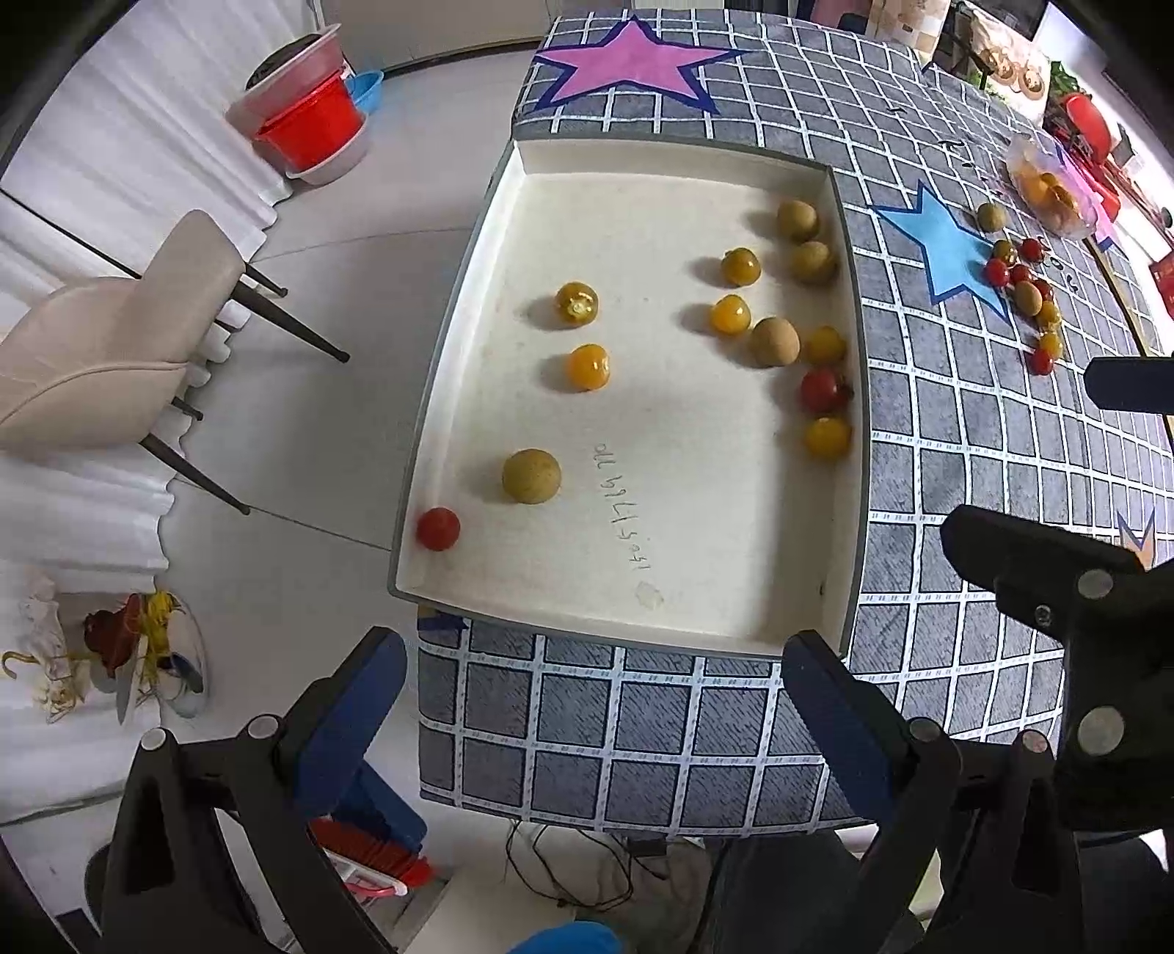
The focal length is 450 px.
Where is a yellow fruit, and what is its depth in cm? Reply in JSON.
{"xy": [532, 475], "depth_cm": 20.2}
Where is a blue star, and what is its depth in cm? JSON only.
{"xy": [943, 249], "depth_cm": 21.4}
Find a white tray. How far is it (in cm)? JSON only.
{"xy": [752, 531], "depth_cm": 20.8}
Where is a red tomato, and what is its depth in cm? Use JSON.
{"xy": [438, 528], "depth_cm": 21.1}
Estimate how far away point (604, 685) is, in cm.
20.9
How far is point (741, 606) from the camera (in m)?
0.204
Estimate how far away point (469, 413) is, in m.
0.232
